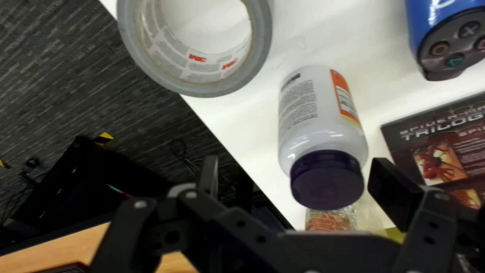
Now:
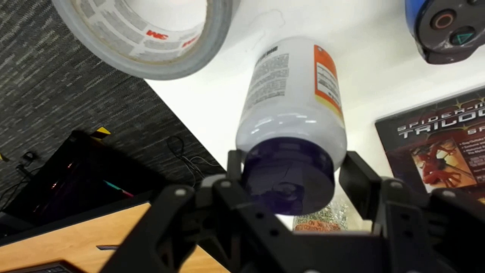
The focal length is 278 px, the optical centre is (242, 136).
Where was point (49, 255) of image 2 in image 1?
[66, 257]
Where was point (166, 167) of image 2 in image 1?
[168, 170]
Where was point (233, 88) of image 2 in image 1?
[258, 100]
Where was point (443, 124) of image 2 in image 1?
[439, 128]
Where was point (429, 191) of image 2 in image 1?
[429, 184]
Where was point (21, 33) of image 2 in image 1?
[26, 43]
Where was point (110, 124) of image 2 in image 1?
[113, 129]
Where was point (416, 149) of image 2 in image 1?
[416, 149]
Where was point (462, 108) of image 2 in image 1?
[455, 114]
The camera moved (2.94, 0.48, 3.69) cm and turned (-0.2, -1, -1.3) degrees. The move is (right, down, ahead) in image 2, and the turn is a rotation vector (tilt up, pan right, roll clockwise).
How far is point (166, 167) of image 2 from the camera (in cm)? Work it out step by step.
In image 1: (168, 170)
Lens distortion: small
With the camera's turn undone = (168, 170) rotated by (0.2, 1, 1.3) degrees = (172, 167)
Disparity in x = 172 − 166 = 6 px, too small to triangulate
Depth by eye ≈ 154.3 cm
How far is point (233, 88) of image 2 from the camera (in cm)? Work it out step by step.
In image 1: (258, 100)
Lens distortion: small
With the camera's turn undone = (258, 100) rotated by (0.2, 1, 1.3) degrees = (264, 99)
Disparity in x = 264 − 233 = 31 px
Pixels from centre = 264 − 242 = 22 px
Depth = (focal length × move right − pixels from centre × move ahead) / disparity = (278 × 2.94 − 22 × 3.69) / 31 = (817.32 − 81.18) / 31 = 736.14 / 31 = 23.7 cm
